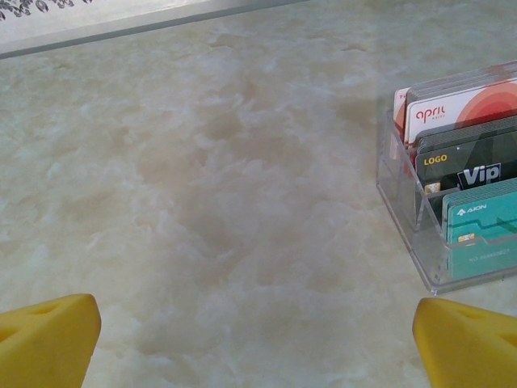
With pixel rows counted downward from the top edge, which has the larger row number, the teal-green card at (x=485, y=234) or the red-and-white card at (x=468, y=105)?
the teal-green card

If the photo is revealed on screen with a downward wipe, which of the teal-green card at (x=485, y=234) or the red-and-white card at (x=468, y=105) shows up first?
the red-and-white card

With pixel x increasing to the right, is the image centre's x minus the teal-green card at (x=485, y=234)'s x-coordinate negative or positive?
negative

